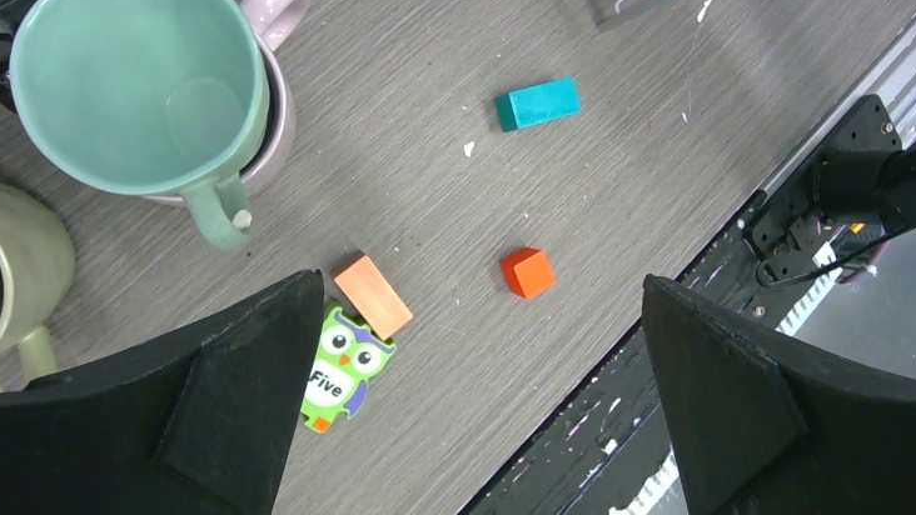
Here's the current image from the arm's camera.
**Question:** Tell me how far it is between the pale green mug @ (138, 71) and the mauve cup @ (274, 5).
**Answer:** 0.07 meters

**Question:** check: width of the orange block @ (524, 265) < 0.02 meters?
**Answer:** no

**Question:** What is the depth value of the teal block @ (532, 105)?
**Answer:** 0.36 meters

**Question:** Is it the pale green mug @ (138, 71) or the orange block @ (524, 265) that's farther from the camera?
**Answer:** the orange block

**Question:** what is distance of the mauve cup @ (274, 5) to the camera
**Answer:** 0.25 meters

